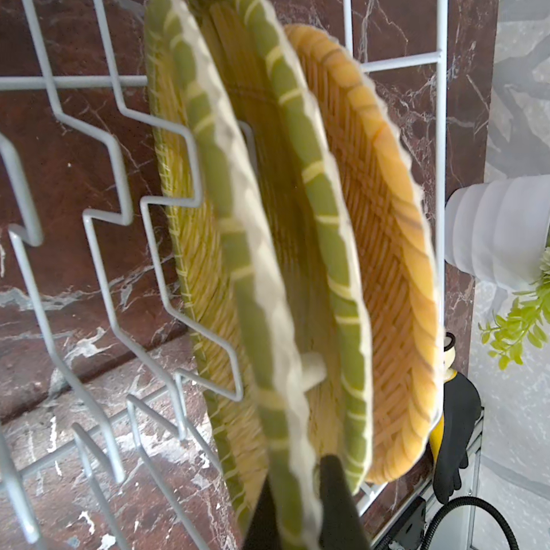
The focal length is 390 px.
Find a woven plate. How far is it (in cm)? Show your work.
Position in the image: (384, 197)
Edges: (342, 47), (417, 459)
Apparent size = sqrt((417 - 342)^2 + (459 - 47)^2) = 419 px
Physical size: about 11.7 cm
Distance = focal length * physical size / apparent size = 390 * 11.7 / 419 = 10.9 cm
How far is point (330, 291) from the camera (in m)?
0.08
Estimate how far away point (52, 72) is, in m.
0.17
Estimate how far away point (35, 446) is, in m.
0.19
